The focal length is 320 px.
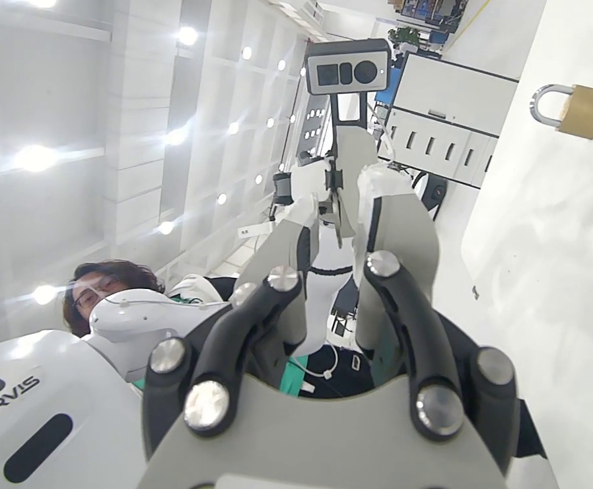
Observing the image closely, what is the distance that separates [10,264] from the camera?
3.078m

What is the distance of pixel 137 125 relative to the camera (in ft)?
11.965

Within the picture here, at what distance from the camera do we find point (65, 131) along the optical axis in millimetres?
3006

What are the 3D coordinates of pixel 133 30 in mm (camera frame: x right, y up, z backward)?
(-1729, 2238, -2979)

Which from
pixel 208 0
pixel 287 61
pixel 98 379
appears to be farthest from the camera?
pixel 287 61

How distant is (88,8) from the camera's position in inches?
102.82

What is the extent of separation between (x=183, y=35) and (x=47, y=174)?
235.5 centimetres

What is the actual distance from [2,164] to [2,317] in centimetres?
156.2

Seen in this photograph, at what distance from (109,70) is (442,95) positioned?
10.995ft

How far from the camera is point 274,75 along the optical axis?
549.4 cm

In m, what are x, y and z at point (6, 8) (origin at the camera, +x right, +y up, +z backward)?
(-2.273, 1.782, -2.065)

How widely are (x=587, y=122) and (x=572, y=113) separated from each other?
0.016m

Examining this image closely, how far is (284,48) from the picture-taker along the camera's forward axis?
551.9 centimetres

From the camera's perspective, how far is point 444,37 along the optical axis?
4660mm

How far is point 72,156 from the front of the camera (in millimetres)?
3155

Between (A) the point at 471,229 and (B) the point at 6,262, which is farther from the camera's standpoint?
(B) the point at 6,262

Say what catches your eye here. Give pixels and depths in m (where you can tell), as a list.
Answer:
- brass padlock (577, 111): 0.250 m
- key (337, 220)

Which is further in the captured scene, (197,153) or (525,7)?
(197,153)
